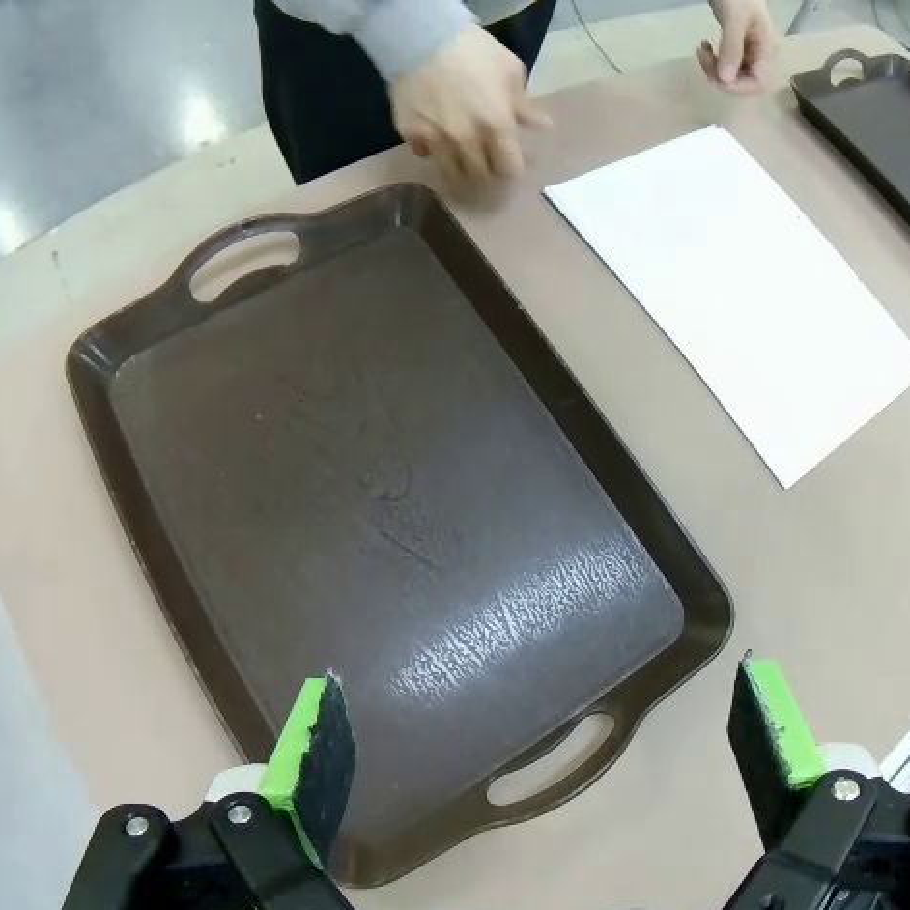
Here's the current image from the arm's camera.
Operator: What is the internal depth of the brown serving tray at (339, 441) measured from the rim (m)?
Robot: 0.019 metres
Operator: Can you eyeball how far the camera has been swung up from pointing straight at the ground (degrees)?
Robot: 22°
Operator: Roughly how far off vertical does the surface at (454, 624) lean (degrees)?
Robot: 89°
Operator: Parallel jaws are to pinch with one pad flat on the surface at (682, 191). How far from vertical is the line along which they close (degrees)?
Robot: 0°
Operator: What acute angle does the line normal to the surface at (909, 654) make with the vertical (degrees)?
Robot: 0°
